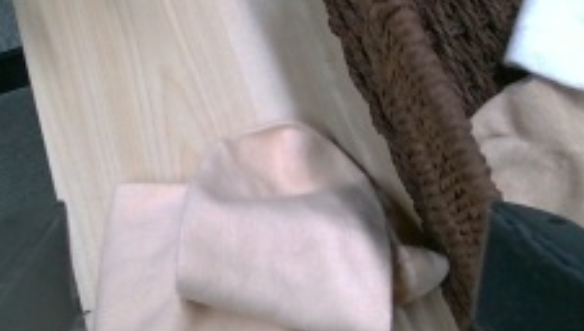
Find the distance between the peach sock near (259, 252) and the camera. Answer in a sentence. From the lens, the peach sock near (259, 252) is about 209 mm away.
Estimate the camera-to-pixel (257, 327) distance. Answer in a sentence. Pixel (257, 327) lies at roughly 214 mm from the camera.
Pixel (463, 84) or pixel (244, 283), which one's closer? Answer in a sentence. Of the two, pixel (244, 283) and pixel (463, 84), the one nearest the camera is pixel (244, 283).
